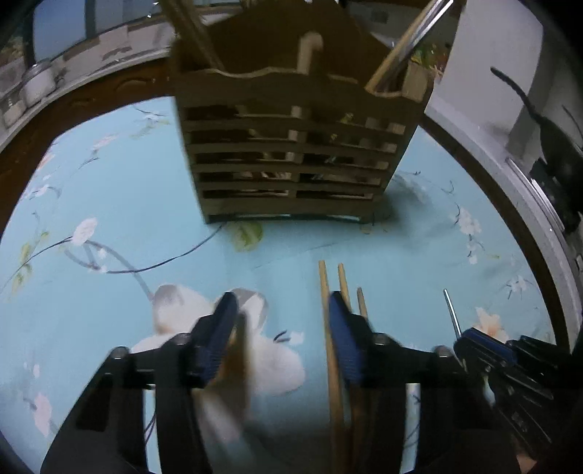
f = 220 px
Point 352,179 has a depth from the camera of 0.154 m.
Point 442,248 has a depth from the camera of 0.183 m.
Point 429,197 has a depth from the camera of 0.226 m.
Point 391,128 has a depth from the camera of 0.115 m.
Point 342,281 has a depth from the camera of 0.154 m.
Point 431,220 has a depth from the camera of 0.203 m.
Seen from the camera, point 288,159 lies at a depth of 0.135 m.
